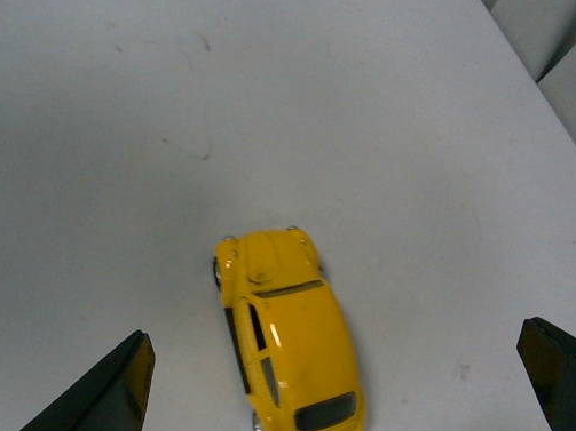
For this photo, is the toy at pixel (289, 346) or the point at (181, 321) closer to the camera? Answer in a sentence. The toy at pixel (289, 346) is closer.
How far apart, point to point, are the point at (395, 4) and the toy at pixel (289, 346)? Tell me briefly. 30.6 cm or so.
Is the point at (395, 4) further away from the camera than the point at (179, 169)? Yes.
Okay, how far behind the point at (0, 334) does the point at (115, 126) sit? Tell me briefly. Around 5.9 cm deeper.
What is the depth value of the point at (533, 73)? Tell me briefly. Around 35.9 cm.
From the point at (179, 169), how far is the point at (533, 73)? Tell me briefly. About 28.7 cm, straight-line.
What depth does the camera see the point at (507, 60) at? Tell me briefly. Estimated at 37.1 cm.
